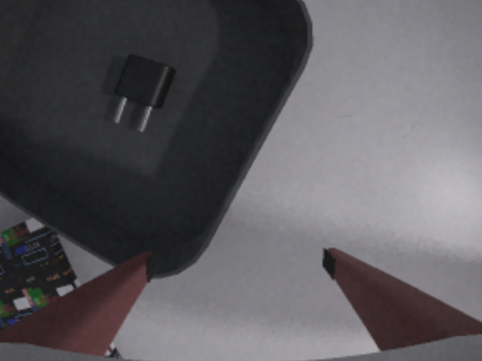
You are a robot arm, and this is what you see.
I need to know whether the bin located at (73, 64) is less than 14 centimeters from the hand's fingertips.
No.
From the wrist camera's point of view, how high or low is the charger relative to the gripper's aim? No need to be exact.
10 centimeters up.
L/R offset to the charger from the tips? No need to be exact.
6 centimeters to the left or so.
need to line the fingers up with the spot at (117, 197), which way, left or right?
Going by the photo, left.
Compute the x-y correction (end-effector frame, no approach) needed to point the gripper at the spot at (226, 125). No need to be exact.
1 centimeter to the left and 7 centimeters up.
